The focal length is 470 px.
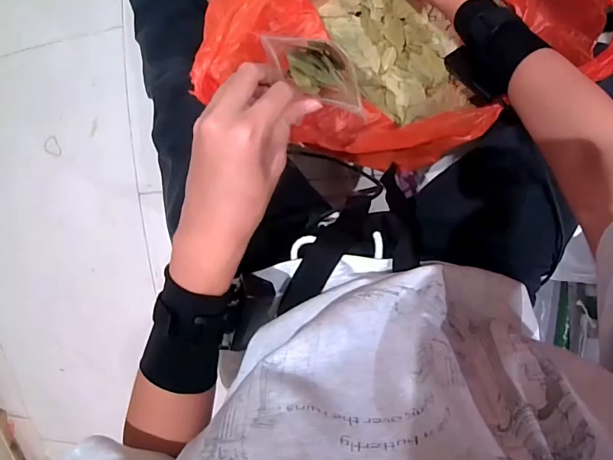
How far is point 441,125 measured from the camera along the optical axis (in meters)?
0.512

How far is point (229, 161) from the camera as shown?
31.8 cm

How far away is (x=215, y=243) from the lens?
1.131 feet

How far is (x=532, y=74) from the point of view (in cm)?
35.6

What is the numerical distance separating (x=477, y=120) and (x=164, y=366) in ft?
1.373

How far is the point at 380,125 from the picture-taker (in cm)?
58.1

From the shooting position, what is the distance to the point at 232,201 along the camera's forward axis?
33.2 cm

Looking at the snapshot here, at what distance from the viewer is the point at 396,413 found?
29.9 cm

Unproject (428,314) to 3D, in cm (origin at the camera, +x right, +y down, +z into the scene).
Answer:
(9.4, 6.5, 35.1)

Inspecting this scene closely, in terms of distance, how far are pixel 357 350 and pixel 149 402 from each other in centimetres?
18.9

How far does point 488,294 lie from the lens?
41.1 centimetres

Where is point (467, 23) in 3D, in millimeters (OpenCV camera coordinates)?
(156, -203, 410)

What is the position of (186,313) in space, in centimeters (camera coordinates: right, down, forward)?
(-9.3, 6.5, 35.4)

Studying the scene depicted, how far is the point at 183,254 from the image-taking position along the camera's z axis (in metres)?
0.355

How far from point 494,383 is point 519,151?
1.013ft

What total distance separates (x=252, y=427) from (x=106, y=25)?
3.338 feet
